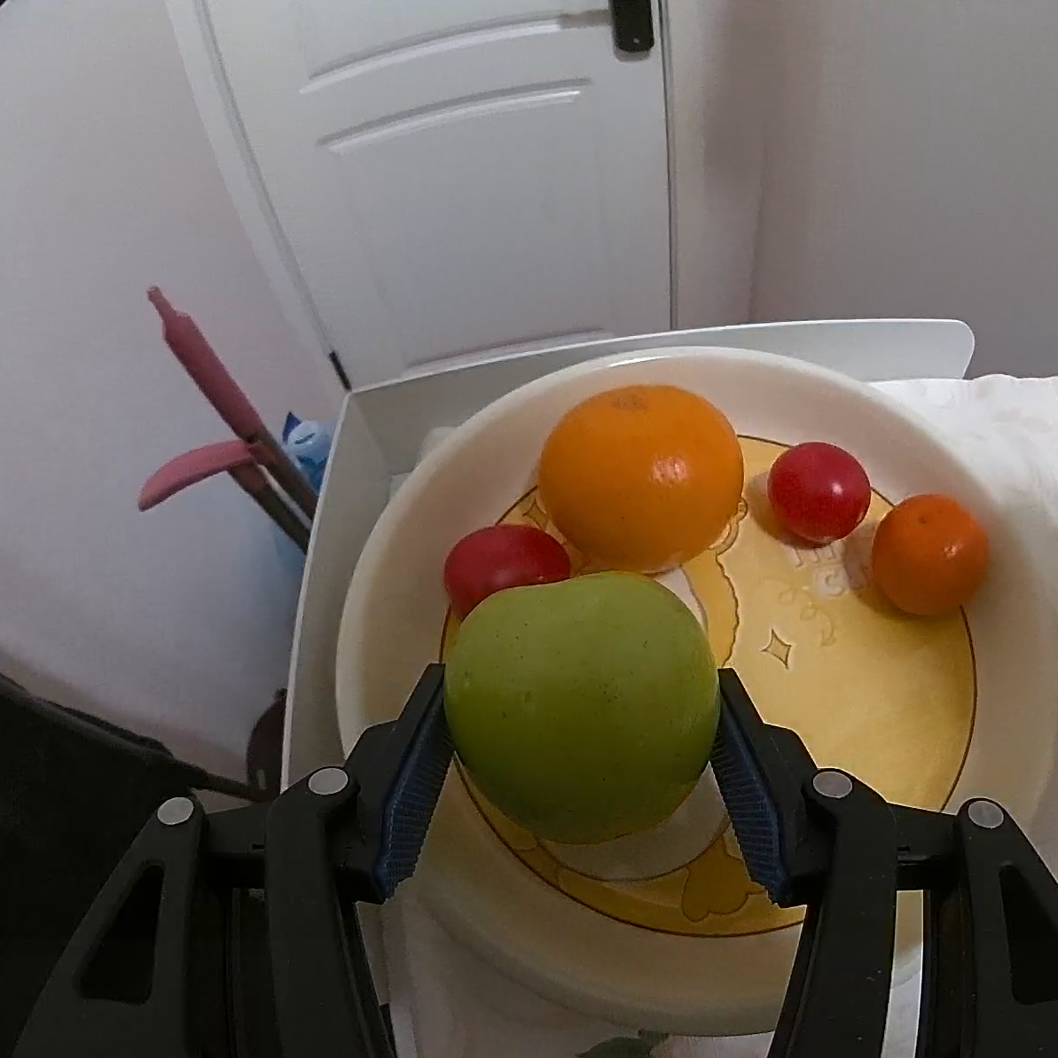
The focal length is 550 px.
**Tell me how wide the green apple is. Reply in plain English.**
The estimated width of the green apple is 4.9 cm.

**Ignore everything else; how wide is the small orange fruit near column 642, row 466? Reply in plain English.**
For the small orange fruit near column 642, row 466, the width is 5.3 cm.

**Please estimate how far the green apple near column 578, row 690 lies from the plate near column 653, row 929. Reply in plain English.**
distance from the green apple near column 578, row 690 to the plate near column 653, row 929 is roughly 7.1 cm

